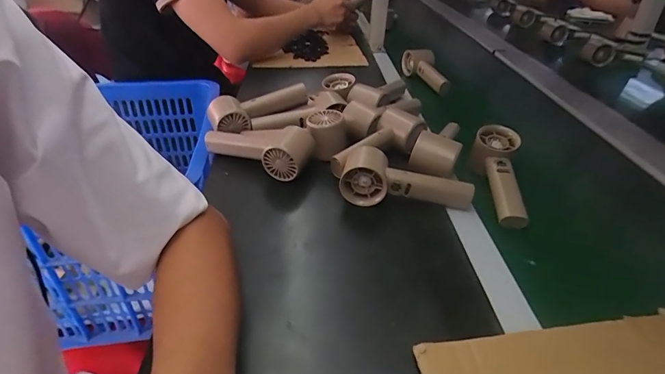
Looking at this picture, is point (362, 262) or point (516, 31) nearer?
point (362, 262)

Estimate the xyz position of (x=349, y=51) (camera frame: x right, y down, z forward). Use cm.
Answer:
(4.4, -34.3, 97.4)

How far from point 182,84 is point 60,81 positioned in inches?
23.85

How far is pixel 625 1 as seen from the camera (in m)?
1.768

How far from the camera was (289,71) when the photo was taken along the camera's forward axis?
90.0 cm

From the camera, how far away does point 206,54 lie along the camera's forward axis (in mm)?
864

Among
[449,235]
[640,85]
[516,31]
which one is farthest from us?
[516,31]

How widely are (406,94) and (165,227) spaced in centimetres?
58.7

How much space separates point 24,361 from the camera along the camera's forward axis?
0.239 metres

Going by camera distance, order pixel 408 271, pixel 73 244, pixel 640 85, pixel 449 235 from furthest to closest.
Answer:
pixel 640 85, pixel 449 235, pixel 408 271, pixel 73 244

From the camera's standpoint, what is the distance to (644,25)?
47.07 inches

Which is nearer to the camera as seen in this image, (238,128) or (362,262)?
(362,262)

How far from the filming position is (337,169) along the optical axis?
20.10 inches

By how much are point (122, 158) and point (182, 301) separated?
107 mm

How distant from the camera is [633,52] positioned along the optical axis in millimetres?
1069

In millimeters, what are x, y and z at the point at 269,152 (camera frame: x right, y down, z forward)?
(-82, -45, 496)

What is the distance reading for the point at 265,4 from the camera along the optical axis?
3.960 ft

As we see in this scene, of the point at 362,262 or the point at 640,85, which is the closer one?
the point at 362,262

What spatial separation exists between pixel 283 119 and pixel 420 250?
30.1cm

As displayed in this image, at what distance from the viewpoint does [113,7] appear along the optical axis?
849mm

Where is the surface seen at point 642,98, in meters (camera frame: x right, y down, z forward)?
(0.977, -0.280, 1.209)

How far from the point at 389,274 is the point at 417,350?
92 millimetres

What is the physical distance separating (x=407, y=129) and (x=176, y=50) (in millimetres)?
592
